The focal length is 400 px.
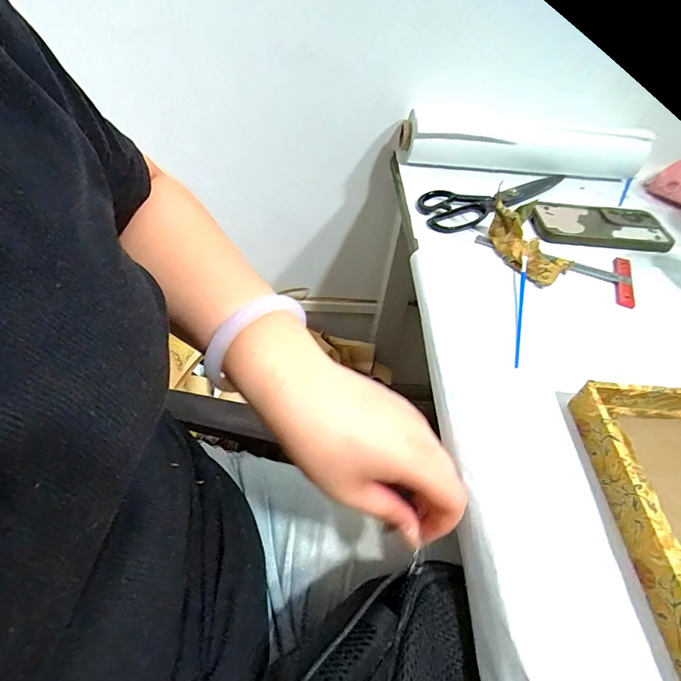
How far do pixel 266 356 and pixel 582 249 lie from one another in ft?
1.359

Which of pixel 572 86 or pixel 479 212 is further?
pixel 479 212

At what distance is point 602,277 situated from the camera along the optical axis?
0.431 meters

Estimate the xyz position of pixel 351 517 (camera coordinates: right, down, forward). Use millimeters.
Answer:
(11, 164, 369)

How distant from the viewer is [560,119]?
0.479 meters

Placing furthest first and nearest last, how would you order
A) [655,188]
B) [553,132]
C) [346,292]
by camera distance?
[346,292]
[655,188]
[553,132]

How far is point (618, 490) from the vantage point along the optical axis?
25.7cm

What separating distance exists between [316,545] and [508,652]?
0.174 metres

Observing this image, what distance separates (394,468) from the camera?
0.235 m

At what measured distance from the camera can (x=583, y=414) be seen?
29.7 cm

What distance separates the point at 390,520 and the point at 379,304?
62.7cm

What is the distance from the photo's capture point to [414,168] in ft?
1.947

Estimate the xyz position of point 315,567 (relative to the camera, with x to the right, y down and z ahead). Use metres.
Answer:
(-0.021, 0.190, 0.333)

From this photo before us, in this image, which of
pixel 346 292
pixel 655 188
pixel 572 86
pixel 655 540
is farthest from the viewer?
pixel 346 292

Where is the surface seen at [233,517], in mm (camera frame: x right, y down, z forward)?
(-78, 128, 289)

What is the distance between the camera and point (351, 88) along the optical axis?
17.52 inches

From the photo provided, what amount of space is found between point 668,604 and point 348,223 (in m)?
0.629

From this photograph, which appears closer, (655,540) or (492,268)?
(655,540)

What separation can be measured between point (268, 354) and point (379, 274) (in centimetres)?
57.7

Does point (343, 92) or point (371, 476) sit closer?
point (371, 476)

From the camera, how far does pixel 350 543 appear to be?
1.144 feet

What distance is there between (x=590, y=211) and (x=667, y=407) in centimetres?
30.9

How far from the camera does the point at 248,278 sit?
300 millimetres
